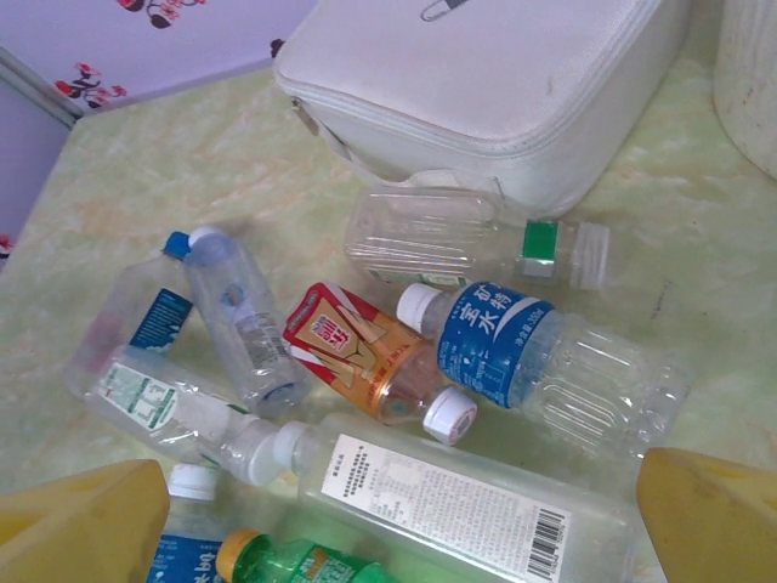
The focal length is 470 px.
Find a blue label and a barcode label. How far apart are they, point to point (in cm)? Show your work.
Blue label: at (492, 321), depth ≈ 25.3 cm
Barcode label: at (546, 555), depth ≈ 20.5 cm
Difference across the image ≈ 10.1 cm
Depth difference = 25.3 − 20.5 = 4.8 cm
Straight-line distance = √(difference across the image² + depth difference²) = √(10.1² + 4.8²) = 11.2 cm
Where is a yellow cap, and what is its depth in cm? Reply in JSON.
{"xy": [233, 545], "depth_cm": 28.0}
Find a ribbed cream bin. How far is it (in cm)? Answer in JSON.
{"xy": [746, 69], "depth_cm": 25.3}
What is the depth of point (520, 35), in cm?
28.5
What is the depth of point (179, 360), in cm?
41.7
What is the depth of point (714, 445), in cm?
24.5
